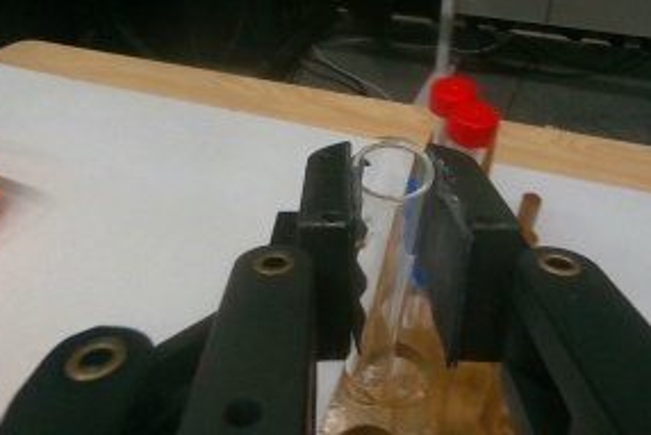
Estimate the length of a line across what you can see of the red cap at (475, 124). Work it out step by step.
Physical span ~ 1.9 cm
Endpoints: (448, 116), (494, 131)
Span in pixels = sqrt((494 - 448)**2 + (131 - 116)**2) = 48 px
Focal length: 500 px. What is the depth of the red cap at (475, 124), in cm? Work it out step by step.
Distance = focal length * physical span / span in pixels = 500 * 1.9 / 48 = 19.8 cm
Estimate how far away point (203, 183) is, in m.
0.381
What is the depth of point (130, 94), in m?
0.496
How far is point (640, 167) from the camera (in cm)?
41.2
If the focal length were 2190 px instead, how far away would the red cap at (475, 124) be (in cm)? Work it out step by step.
Distance = focal length * physical span / span in pixels = 2190 * 1.9 / 48 = 86.7 cm
